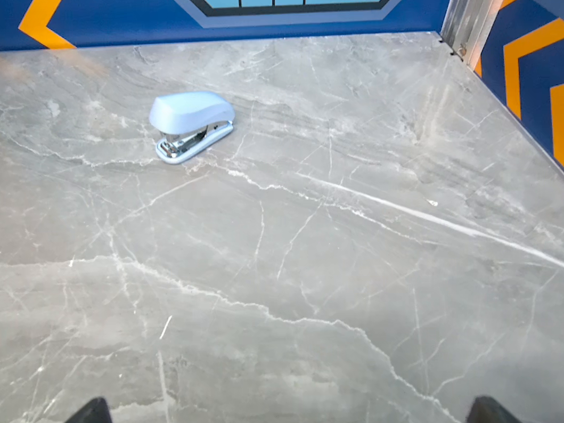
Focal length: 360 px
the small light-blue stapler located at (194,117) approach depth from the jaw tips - 7.3 inches
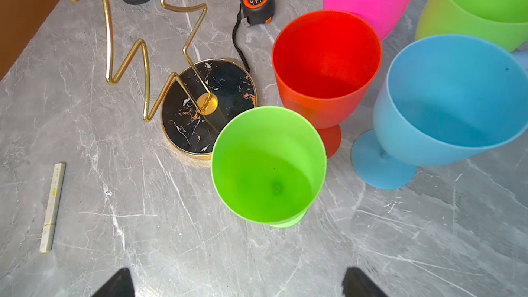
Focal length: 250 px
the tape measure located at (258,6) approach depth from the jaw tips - 15.3 inches
